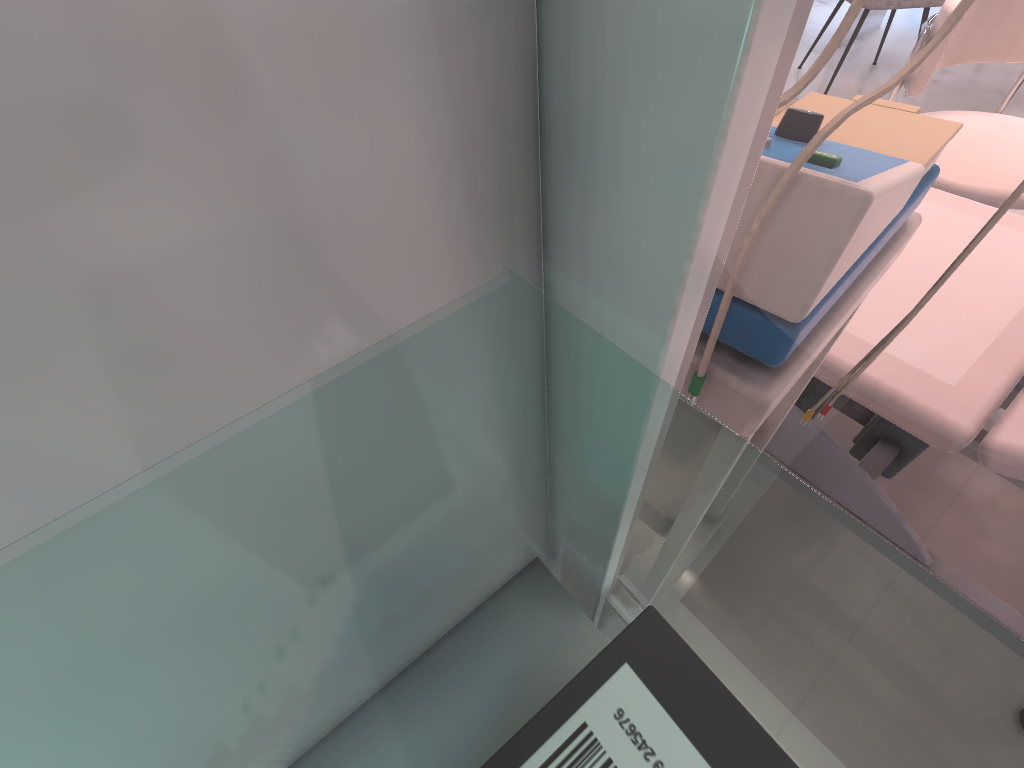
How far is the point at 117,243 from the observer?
8.5 cm

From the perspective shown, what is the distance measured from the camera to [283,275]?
10.8 centimetres

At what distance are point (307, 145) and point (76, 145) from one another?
0.04 m

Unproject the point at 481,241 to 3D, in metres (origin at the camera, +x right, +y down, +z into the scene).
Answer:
(-0.009, -0.043, 0.140)

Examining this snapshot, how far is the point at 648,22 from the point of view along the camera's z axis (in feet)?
0.30

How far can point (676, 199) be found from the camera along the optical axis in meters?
0.11

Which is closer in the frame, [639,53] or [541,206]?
[639,53]

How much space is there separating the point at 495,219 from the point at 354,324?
2.05 inches

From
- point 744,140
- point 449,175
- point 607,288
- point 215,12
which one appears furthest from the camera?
point 607,288

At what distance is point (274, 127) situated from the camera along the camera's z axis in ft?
0.29

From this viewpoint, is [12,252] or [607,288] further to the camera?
[607,288]

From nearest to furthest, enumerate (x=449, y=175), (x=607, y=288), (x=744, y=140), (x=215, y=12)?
(x=215, y=12) → (x=744, y=140) → (x=449, y=175) → (x=607, y=288)

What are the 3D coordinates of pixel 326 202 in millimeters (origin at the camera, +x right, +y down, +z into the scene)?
(-42, -41, 105)

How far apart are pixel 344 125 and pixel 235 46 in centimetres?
2.2

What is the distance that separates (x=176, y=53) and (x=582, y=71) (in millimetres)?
81

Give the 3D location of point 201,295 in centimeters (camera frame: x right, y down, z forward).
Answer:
(-6.7, -1.9, 10.0)

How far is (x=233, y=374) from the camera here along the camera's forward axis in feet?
0.38

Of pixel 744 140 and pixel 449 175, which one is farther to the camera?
pixel 449 175

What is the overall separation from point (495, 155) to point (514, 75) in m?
0.02

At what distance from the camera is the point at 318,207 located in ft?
0.34

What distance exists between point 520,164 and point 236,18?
0.07m

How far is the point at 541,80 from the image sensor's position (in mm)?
121

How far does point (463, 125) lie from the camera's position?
114 mm
